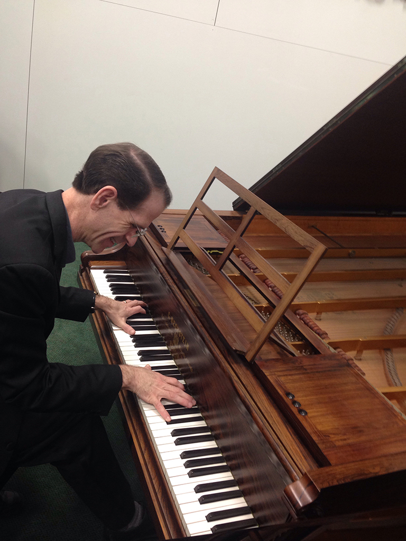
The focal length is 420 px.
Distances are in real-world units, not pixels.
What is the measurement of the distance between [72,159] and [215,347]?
3306mm

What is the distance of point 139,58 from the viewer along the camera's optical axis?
391 cm

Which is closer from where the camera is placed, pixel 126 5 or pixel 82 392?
pixel 82 392

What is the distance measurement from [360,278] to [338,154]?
2.51 ft

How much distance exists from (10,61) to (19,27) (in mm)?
283

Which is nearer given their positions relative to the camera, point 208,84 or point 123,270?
point 123,270

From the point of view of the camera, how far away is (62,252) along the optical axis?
1.46 metres

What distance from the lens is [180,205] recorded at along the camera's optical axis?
481 cm

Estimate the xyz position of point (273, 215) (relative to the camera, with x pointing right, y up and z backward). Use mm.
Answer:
(238, 186, -1424)

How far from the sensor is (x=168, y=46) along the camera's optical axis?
3.94 m

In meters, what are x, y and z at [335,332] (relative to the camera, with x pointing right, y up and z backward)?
(0.63, -0.30, -2.01)

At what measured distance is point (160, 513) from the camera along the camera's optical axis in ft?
4.17

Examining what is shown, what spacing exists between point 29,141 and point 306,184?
9.43 feet

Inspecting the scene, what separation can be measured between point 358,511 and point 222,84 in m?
4.03

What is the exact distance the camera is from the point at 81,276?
7.73 ft

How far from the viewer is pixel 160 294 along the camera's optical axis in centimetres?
190

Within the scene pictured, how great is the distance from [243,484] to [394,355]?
1.09m

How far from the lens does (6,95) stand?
3.76m

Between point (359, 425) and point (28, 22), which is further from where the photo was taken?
point (28, 22)

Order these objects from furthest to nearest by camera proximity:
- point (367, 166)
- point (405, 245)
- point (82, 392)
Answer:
point (405, 245) → point (367, 166) → point (82, 392)

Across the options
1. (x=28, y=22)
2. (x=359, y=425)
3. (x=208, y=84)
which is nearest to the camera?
(x=359, y=425)

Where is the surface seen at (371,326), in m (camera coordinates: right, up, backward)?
(0.87, -0.29, -2.15)

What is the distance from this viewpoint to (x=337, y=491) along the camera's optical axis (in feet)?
3.39
